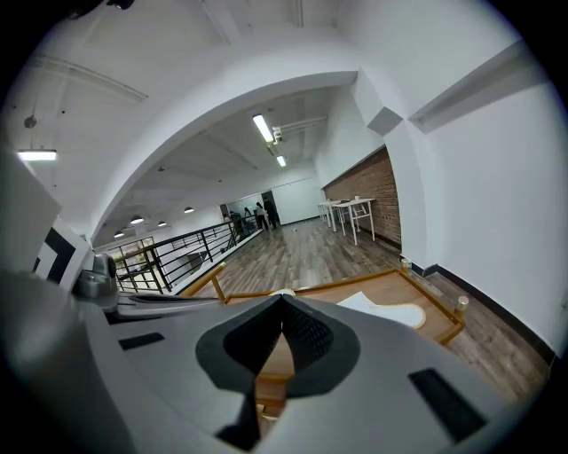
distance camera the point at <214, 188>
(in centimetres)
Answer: 506.3 cm or so.
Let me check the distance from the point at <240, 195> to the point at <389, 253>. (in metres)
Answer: Estimated: 5.081 m.
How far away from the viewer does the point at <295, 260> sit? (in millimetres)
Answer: Somewhere near 2372 mm.
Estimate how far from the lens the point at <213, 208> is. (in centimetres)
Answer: It's 507.5 cm away.
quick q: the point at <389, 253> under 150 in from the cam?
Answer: Yes
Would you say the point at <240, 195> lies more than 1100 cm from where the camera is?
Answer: No
